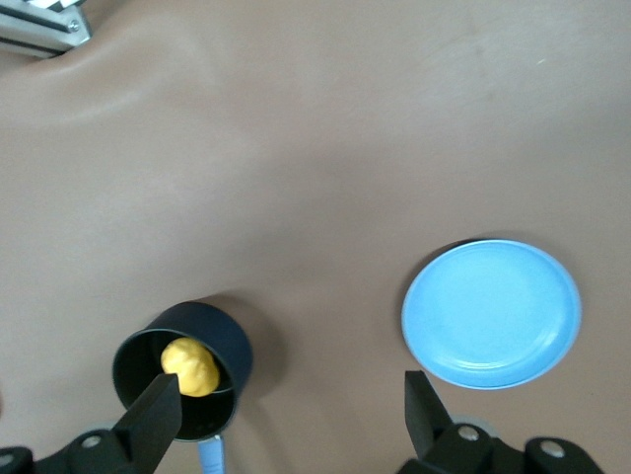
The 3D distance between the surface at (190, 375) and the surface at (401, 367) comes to 11 in.
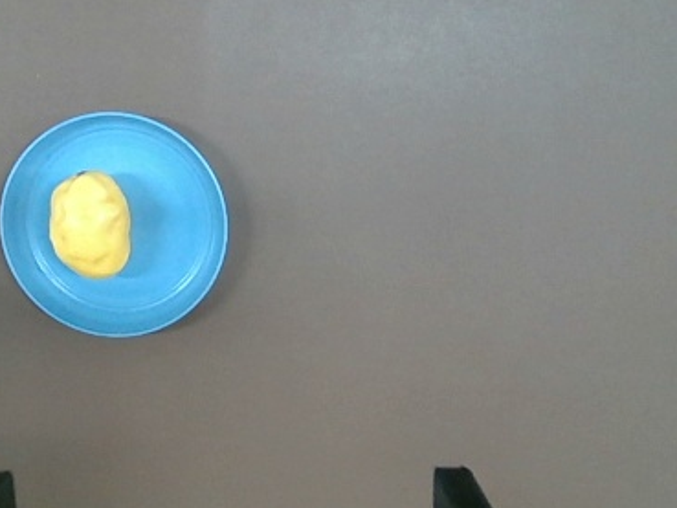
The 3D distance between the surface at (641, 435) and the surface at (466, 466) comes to 7 in.
